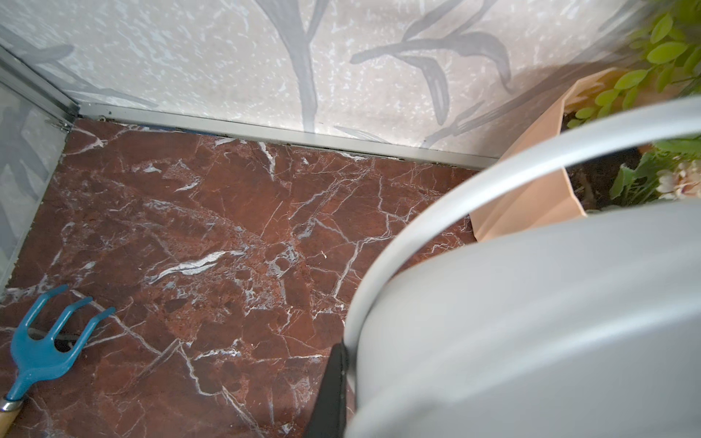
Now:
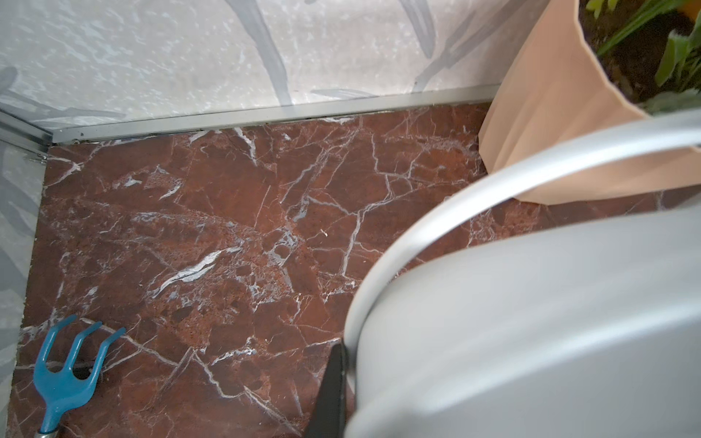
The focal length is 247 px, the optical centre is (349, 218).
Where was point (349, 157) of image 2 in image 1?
[357, 192]
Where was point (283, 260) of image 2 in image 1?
[281, 272]
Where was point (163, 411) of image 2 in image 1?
[136, 398]
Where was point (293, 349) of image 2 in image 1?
[276, 358]
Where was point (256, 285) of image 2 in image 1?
[253, 290]
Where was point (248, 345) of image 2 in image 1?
[233, 347]
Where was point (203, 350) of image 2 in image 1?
[189, 344]
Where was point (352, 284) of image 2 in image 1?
[341, 307]
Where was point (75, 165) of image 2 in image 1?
[98, 141]
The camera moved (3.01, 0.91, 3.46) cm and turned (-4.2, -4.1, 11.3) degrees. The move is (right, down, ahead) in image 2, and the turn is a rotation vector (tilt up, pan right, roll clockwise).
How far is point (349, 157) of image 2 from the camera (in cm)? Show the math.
Same point in image 1: (357, 192)
Lens distortion: small
Without the rotation = (357, 192) rotated by (4.2, 4.1, -11.3) degrees = (368, 171)
Shift in x = 368 − 349 = 19 px
Pixels from centre = 368 − 349 = 19 px
Depth = (focal length × move right − pixels from centre × move ahead) / shift = (247 × 3.01 − 19 × 3.46) / 19 = (743.47 − 65.74) / 19 = 677.73 / 19 = 35.7 cm
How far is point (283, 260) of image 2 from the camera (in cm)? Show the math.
Same point in image 1: (281, 272)
Lens distortion: small
Without the rotation = (281, 272) rotated by (4.2, 4.1, -11.3) degrees = (310, 263)
Shift in x = 310 − 283 = 27 px
Pixels from centre = 310 − 349 = -39 px
Depth = (focal length × move right − pixels from centre × move ahead) / shift = (247 × 3.01 − (-39) × 3.46) / 27 = (743.47 − (-134.94)) / 27 = 878.41 / 27 = 32.5 cm
